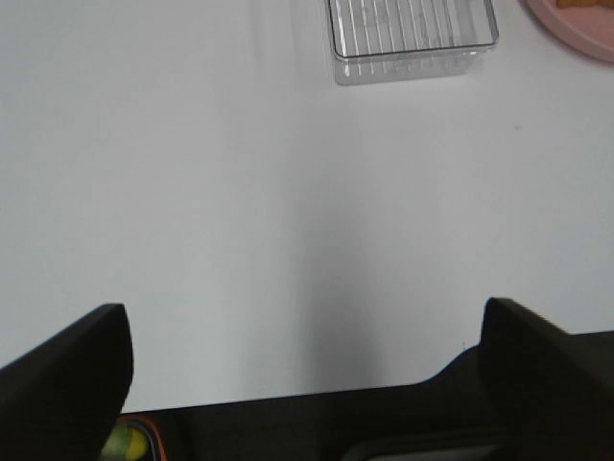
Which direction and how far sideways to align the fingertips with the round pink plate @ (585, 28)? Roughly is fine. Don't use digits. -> Right ten inches
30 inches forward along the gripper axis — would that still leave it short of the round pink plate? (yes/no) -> No
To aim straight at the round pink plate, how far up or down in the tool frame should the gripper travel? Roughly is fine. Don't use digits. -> Up three inches
